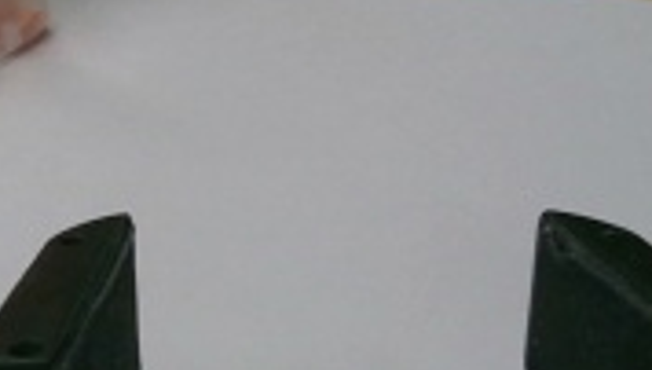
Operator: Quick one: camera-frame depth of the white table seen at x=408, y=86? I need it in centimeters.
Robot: 34.4 centimeters
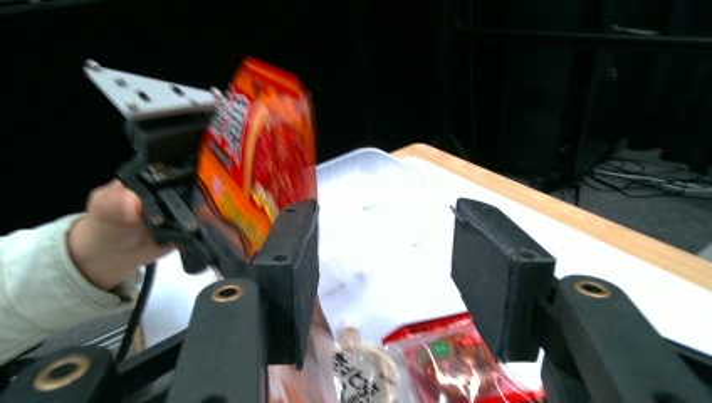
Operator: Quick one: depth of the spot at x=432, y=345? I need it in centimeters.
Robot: 32.3 centimeters
